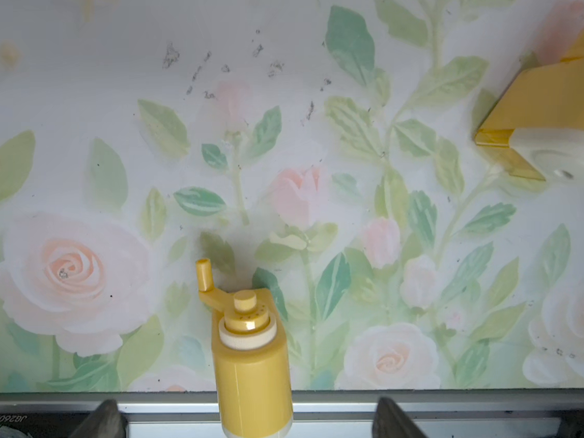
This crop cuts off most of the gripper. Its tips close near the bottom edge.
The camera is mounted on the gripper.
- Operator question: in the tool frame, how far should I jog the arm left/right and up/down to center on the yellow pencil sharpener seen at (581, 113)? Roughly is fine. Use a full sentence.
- In the gripper's frame, pointing the fingers straight at the yellow pencil sharpener seen at (581, 113) calls for a shift of 19 centimeters right and 5 centimeters up.
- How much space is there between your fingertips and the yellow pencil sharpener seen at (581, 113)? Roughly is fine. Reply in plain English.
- Straight-line range from the fingertips to the yellow pencil sharpener seen at (581, 113): 24 centimeters.
